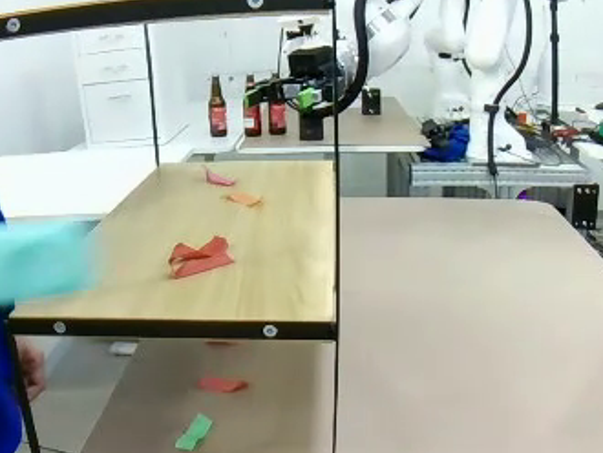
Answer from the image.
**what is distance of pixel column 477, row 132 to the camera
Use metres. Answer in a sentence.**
In this image, the depth of pixel column 477, row 132 is roughly 2.23m.

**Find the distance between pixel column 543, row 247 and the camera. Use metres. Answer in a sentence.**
Looking through the camera, pixel column 543, row 247 is about 0.93m away.

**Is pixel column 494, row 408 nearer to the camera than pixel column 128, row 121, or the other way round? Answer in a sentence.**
Comparing how far pixel column 128, row 121 and pixel column 494, row 408 are from the camera, the nearer is pixel column 494, row 408.

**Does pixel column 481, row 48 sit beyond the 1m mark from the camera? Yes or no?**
yes

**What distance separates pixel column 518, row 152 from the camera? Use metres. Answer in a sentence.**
The camera depth at pixel column 518, row 152 is 2.25m.

